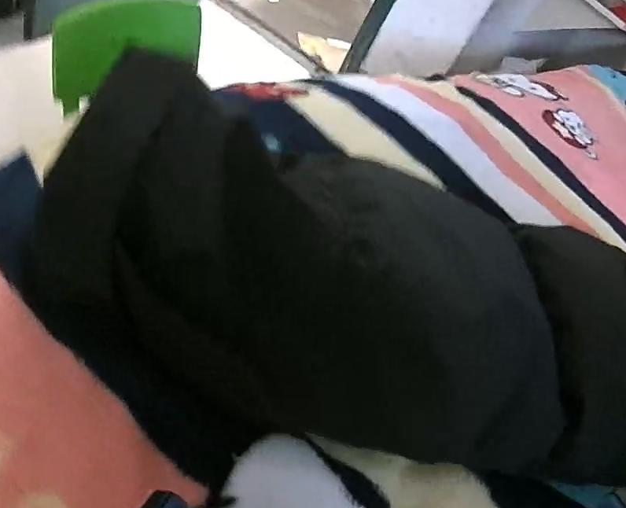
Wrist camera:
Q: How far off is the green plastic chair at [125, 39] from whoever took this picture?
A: 24.3 inches
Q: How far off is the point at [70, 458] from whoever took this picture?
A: 4.6 inches
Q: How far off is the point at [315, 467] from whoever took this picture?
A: 5.7 inches
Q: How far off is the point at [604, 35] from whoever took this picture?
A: 43.9 inches
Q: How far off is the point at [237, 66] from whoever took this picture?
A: 55.6 inches
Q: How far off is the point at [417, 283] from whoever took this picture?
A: 5.9 inches
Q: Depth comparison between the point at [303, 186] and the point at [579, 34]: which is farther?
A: The point at [579, 34]
